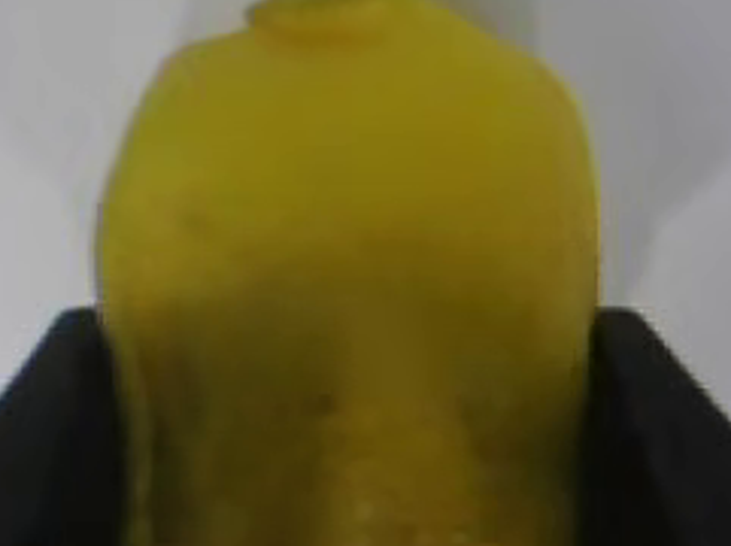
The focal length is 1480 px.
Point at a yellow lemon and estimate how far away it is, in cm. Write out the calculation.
Pixel: (347, 238)
Edges: (122, 398), (580, 398)
Size in pixels = 580 - 122 = 458 px
Real size ≈ 3.2 cm
Distance = focal length · real size / size in pixels = 1480 · 3.2 / 458 = 10.3 cm
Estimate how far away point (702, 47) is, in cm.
13.1
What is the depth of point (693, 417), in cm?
9.8
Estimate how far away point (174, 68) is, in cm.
11.0
